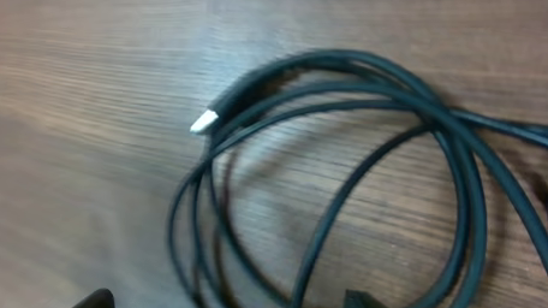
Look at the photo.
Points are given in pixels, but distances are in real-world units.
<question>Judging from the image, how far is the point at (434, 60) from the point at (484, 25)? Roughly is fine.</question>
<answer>0.02 m</answer>
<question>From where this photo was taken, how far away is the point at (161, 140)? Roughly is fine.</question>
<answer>0.21 m</answer>
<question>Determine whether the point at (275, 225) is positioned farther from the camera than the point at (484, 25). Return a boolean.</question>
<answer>True</answer>
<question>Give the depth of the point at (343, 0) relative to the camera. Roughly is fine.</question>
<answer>0.17 m</answer>
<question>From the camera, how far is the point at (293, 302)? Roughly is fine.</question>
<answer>0.16 m</answer>
